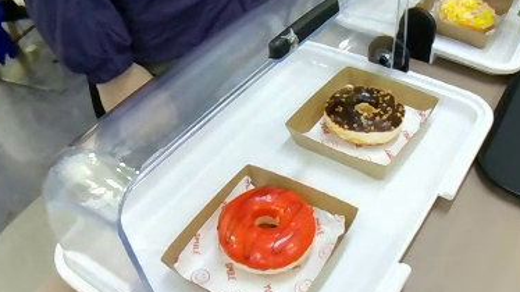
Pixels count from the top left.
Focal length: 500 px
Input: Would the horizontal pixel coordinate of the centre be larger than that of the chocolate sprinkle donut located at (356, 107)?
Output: No
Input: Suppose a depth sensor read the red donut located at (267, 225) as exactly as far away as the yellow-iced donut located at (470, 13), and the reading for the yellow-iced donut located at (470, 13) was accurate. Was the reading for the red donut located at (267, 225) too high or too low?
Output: Too high
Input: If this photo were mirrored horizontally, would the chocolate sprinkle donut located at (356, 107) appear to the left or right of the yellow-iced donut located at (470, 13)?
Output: Right
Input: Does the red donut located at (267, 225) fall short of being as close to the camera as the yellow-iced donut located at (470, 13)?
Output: No
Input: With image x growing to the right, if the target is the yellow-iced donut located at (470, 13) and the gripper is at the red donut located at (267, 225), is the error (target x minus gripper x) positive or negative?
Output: Positive
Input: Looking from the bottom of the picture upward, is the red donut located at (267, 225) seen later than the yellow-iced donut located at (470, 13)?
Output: No
